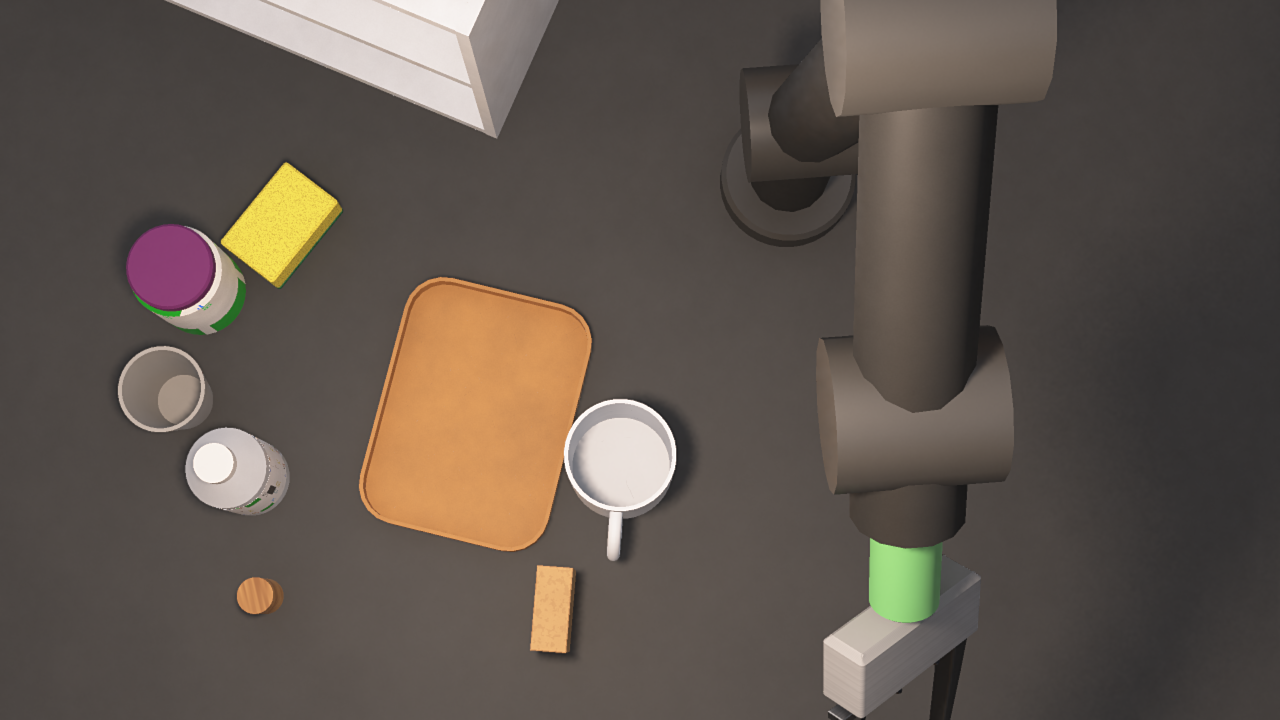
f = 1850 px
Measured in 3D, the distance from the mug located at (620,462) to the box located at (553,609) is 0.15 meters.
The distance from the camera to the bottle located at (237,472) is 1.41 meters.
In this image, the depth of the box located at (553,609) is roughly 1.43 meters.
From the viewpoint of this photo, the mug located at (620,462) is 1.53 meters away.
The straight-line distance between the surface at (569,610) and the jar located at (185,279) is 0.39 meters.
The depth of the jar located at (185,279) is 1.43 meters.
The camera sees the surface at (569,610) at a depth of 1.43 meters.
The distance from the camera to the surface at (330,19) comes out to 1.44 meters.
